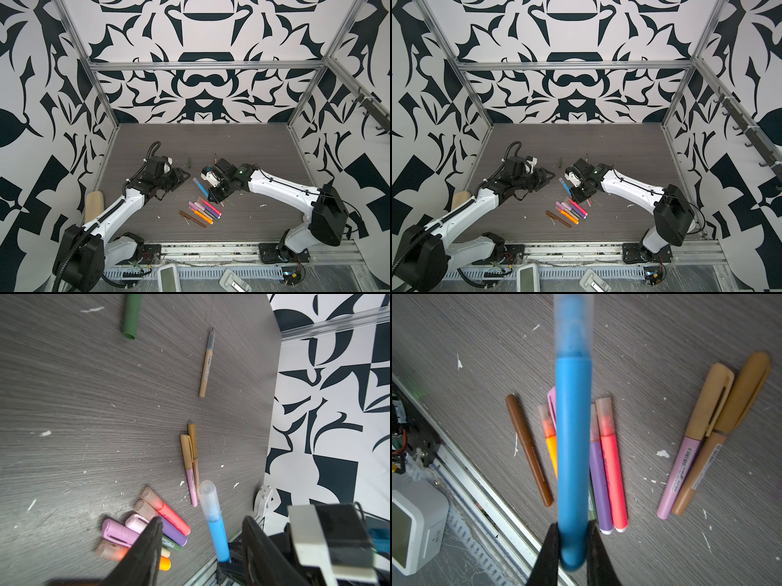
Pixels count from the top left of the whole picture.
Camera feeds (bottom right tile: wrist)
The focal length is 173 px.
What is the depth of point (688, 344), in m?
0.149
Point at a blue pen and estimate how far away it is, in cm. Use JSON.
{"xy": [573, 437], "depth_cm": 7.0}
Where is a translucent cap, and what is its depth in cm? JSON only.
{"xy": [573, 317], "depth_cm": 6.0}
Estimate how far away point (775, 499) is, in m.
0.144
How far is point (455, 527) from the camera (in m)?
0.298
